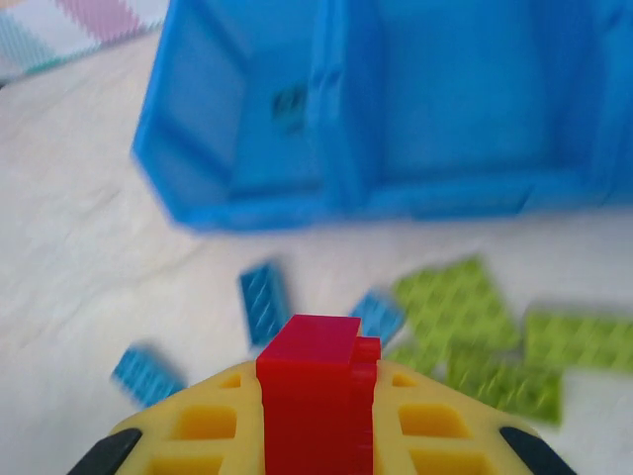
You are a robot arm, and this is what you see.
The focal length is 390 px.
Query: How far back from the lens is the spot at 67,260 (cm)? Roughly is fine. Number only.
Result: 44
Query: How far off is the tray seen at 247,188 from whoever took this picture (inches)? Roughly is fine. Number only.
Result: 15
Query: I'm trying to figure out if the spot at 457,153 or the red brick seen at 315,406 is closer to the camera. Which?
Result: red brick seen at 315,406
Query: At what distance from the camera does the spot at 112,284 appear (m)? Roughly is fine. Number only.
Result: 0.40
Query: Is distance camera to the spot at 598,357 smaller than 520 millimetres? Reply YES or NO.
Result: YES.
